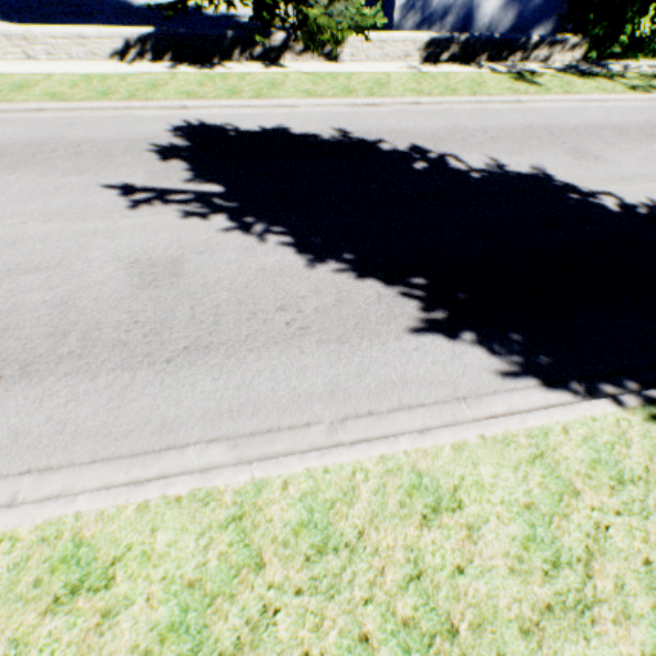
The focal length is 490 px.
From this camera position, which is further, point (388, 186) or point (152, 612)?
point (388, 186)

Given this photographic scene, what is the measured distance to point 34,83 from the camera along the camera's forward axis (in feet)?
35.6

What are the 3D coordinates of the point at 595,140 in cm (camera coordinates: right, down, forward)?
(587, -412, 1005)

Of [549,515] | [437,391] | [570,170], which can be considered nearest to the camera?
[549,515]

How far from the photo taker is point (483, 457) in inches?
174

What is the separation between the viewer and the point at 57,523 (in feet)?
13.2

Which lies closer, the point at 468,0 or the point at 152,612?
the point at 152,612

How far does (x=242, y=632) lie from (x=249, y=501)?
35.4 inches

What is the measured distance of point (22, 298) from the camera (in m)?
5.98

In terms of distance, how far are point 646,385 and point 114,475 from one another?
5379mm

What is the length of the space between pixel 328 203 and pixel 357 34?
717cm

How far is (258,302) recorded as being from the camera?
6013 millimetres

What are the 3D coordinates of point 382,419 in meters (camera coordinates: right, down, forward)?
(0.55, 0.88, 4.85)

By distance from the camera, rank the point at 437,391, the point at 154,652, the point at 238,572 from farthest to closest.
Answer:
1. the point at 437,391
2. the point at 238,572
3. the point at 154,652

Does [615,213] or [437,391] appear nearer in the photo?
[437,391]

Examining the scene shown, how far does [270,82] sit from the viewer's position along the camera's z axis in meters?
11.6

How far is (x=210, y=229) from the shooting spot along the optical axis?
7.12 meters

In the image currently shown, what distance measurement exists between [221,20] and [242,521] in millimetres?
17455

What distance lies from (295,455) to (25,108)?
9721 millimetres

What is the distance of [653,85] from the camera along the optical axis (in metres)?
12.9

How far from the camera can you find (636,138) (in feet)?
33.5

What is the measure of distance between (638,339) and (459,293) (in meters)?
2.20

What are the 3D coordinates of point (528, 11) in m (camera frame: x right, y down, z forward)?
(7.14, -11.27, 16.15)
